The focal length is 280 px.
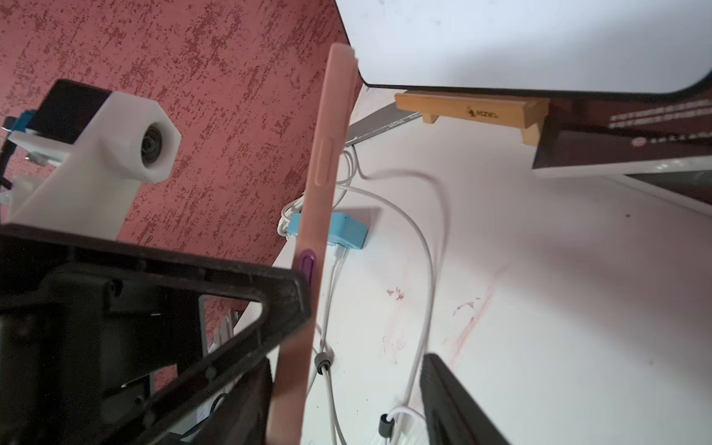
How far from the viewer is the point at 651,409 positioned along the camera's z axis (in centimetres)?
16.3

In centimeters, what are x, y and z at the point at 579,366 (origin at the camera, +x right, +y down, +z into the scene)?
(14.0, 8.4, 18.9)

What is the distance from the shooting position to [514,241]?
245mm

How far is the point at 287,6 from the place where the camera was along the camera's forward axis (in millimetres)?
494

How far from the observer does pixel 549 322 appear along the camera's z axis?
20.7cm

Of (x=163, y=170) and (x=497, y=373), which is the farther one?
(x=497, y=373)

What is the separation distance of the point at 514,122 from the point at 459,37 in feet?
0.313

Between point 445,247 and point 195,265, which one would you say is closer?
point 195,265

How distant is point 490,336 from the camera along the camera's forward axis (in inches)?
9.01

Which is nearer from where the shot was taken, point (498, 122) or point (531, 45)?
point (531, 45)

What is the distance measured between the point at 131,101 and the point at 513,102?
0.845 feet

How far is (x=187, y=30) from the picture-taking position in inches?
17.14

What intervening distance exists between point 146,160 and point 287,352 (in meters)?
0.115

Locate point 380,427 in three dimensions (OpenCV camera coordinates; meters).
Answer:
(0.020, 0.158, 0.244)

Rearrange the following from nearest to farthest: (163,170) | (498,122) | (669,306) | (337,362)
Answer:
(163,170)
(669,306)
(498,122)
(337,362)

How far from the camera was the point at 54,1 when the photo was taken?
355mm

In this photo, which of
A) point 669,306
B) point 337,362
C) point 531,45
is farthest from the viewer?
point 337,362

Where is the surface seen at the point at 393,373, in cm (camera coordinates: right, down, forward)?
(3.5, 13.4, 27.9)

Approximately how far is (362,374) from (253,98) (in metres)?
0.468

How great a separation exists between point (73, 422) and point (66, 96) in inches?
4.79

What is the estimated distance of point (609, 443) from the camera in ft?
0.553

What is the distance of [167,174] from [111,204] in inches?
1.19

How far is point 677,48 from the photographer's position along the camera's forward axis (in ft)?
0.506
